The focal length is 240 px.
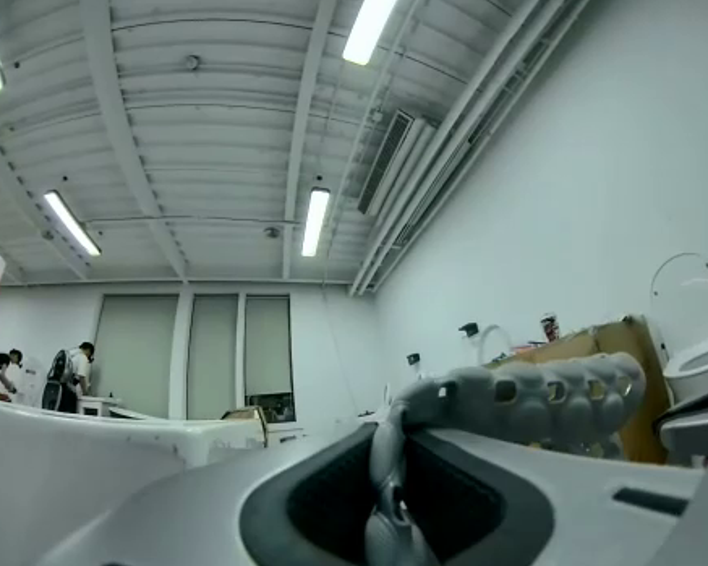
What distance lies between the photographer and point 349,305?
4750 mm

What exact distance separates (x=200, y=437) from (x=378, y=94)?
2.739m

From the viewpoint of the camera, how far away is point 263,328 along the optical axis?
13.547 ft

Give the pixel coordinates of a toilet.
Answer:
(699,326)

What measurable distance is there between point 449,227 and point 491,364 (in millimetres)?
2253

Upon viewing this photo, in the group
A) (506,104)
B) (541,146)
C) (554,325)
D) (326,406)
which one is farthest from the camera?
(326,406)

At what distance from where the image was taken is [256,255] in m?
3.790

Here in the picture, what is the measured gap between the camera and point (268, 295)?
4437 mm

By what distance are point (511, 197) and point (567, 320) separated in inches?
48.86

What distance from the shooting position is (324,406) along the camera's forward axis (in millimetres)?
3668

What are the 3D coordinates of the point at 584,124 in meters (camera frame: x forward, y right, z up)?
(1.216, 1.678, 1.290)

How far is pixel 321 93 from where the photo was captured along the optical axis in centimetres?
200.6

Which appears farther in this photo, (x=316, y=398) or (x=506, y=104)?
(x=316, y=398)

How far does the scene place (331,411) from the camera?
364.4cm

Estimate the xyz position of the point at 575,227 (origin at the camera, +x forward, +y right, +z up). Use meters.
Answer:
(1.330, 1.573, 0.446)

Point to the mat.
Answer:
(554,393)

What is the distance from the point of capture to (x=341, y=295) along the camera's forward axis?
4819mm

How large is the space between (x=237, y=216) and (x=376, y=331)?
3.061 metres
